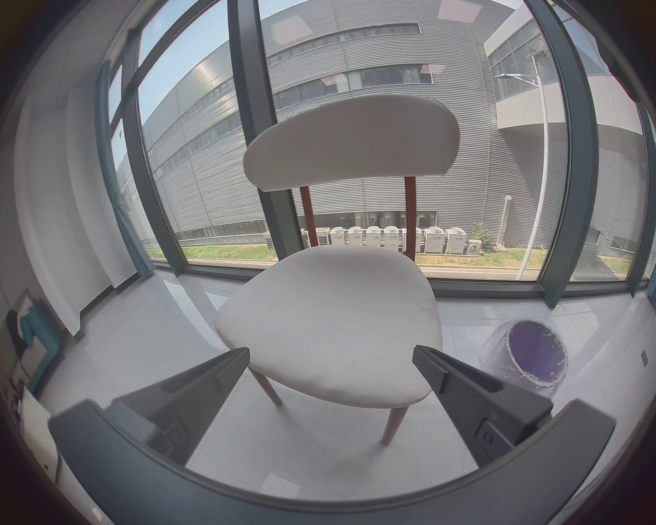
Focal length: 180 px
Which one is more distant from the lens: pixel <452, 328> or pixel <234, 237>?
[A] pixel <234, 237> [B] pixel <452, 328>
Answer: [A] pixel <234, 237>
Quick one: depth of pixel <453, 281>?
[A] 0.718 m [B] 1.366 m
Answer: [A] 0.718 m
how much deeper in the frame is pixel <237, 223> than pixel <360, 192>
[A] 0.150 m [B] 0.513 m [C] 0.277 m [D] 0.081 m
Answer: [C] 0.277 m
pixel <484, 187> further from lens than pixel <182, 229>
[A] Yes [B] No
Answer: [B] No
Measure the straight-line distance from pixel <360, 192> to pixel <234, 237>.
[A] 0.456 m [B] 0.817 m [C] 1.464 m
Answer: [B] 0.817 m
